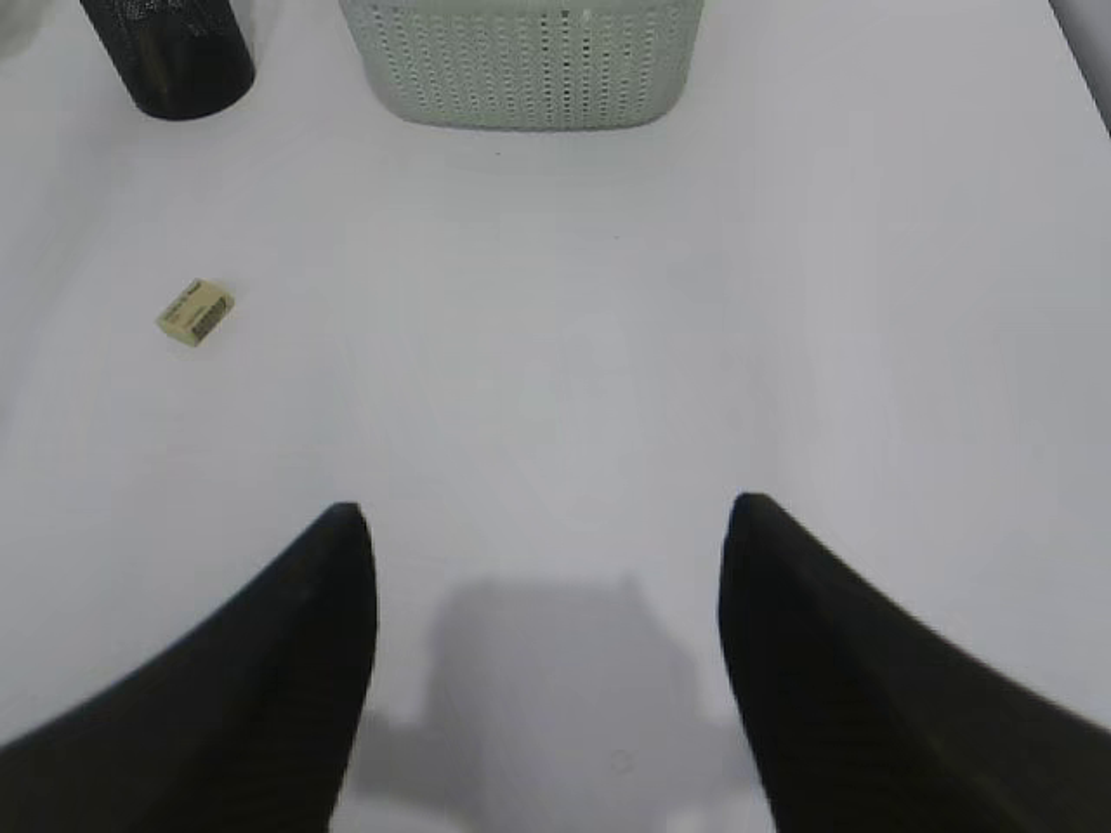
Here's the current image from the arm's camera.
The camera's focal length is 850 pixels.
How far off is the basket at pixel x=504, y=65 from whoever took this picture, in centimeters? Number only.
47.8
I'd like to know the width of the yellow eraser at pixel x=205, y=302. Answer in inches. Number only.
0.9
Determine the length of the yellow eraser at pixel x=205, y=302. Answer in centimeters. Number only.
3.4
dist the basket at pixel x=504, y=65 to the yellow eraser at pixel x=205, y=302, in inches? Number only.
8.1
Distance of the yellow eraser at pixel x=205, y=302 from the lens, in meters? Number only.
0.432
